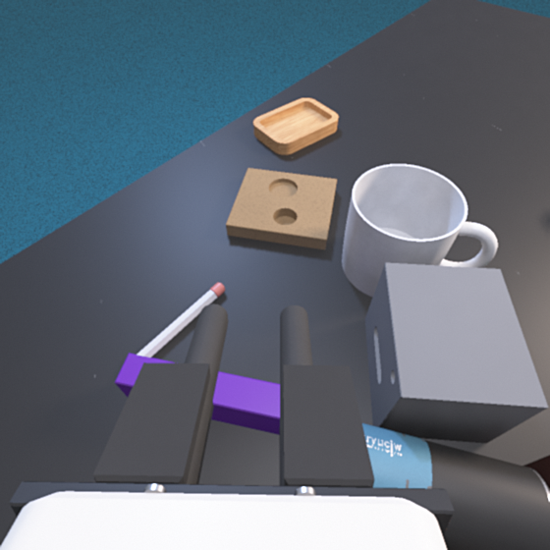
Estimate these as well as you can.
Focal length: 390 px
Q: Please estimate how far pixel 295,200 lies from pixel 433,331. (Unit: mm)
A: roughly 199 mm
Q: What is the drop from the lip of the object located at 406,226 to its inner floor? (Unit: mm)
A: roughly 69 mm
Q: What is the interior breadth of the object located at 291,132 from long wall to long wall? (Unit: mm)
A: roughly 50 mm
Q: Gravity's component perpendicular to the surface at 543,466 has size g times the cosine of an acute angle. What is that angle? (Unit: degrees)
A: roughly 90°
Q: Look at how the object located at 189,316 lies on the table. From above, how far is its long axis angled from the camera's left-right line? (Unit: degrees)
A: roughly 50°
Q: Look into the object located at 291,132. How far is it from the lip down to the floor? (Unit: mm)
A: roughly 8 mm
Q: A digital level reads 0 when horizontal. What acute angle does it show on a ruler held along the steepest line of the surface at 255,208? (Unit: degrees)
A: roughly 0°
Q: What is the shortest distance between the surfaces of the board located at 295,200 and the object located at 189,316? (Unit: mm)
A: roughly 60 mm
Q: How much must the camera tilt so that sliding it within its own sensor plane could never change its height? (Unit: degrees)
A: roughly 37°
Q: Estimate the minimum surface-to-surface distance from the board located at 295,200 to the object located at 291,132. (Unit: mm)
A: roughly 49 mm
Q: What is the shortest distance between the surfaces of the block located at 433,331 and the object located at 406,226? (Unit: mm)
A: roughly 17 mm
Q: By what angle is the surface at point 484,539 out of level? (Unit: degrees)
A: roughly 42°
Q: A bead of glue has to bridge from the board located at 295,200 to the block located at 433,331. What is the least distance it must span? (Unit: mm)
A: roughly 79 mm
